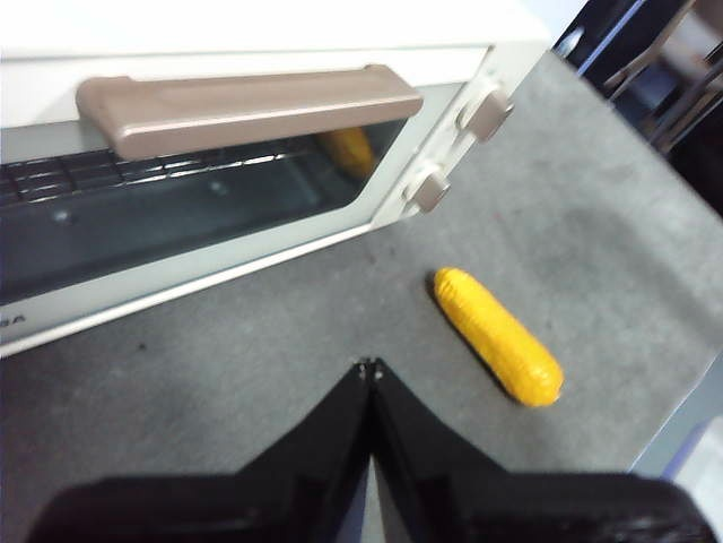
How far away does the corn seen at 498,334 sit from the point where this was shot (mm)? about 401 mm
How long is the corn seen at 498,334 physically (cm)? about 13.6 cm
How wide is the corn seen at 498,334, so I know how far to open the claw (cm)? about 4.3 cm
